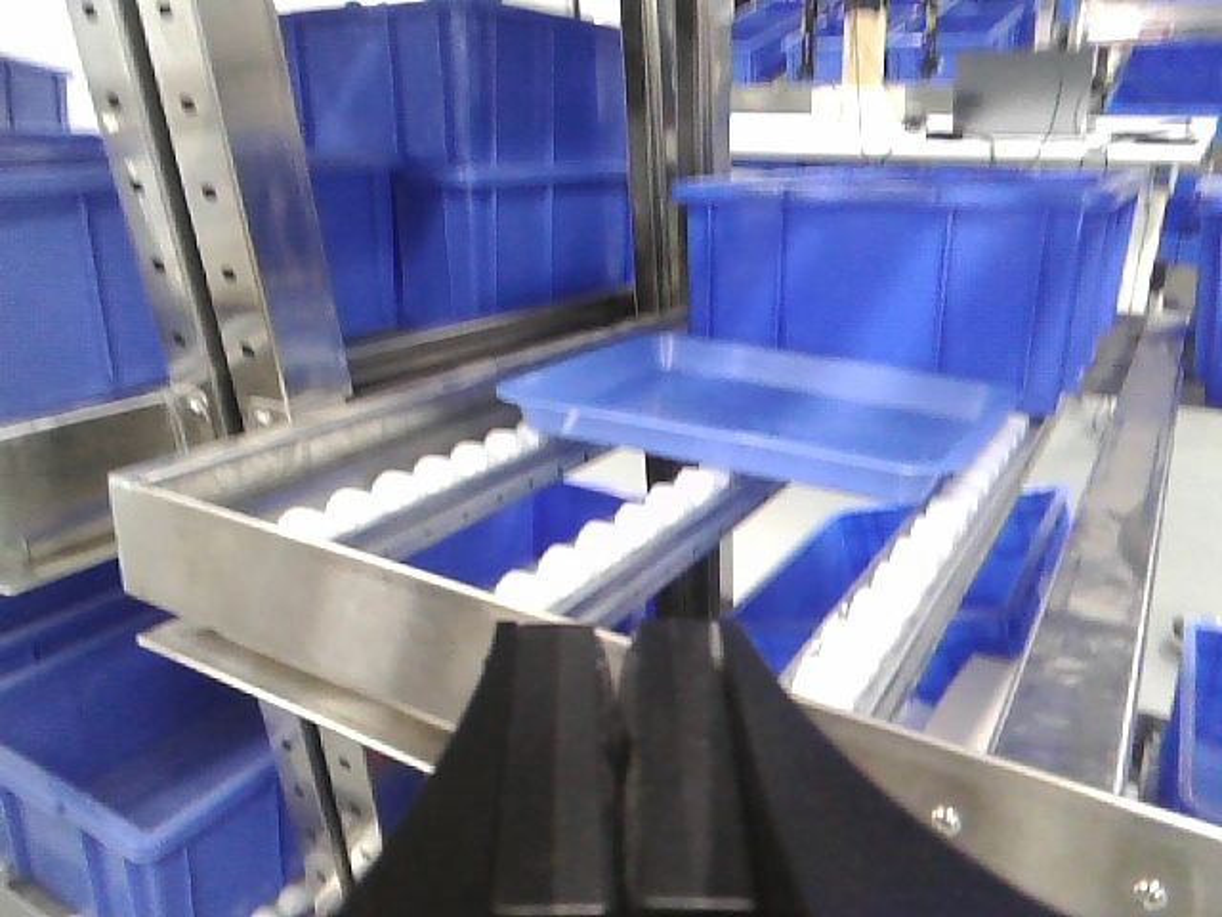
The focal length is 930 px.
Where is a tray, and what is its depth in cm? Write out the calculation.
Pixel: (846, 425)
Edge pixels: (535, 370), (979, 449)
Size in pixels = √((979 - 535)² + (449 - 370)²) = 451 px
True size ≈ 33.0 cm
Depth = focal length · true size / size in pixels = 930 · 33.0 / 451 = 68.0 cm
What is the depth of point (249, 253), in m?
0.58
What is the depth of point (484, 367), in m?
0.74
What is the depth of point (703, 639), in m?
0.11
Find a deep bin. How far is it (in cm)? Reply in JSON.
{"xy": [995, 285], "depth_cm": 70.8}
